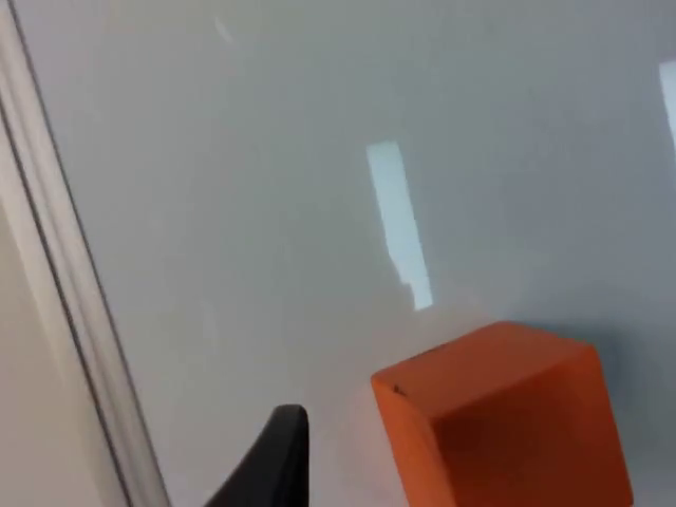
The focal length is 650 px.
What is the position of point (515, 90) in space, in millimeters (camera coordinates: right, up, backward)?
(61, 61, -226)

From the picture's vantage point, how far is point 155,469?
0.196m

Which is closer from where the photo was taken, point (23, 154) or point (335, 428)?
point (23, 154)

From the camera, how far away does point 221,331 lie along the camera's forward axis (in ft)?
0.654

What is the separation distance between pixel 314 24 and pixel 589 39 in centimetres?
10.2

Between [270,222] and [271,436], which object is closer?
[271,436]

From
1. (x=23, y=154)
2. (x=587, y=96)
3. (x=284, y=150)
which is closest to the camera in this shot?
(x=23, y=154)

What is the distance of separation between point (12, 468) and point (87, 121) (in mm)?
101

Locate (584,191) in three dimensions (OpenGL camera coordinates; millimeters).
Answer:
(88, 27, -236)

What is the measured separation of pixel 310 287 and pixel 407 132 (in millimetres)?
61

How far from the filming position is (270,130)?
0.202 meters

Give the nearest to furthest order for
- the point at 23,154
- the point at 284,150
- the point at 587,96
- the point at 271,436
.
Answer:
the point at 271,436 → the point at 23,154 → the point at 284,150 → the point at 587,96

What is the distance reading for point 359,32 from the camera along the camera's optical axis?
0.687 ft

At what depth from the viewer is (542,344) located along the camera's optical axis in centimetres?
18.8

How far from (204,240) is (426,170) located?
0.252 feet

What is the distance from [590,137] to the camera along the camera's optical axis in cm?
23.6

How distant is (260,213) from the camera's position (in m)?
0.202

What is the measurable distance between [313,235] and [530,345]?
0.074 metres

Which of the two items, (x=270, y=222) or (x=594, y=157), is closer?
(x=270, y=222)

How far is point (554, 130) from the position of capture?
23.1 cm

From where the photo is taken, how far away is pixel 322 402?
20.9 cm

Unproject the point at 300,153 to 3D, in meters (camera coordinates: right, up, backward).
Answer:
(-0.013, 0.035, -0.205)
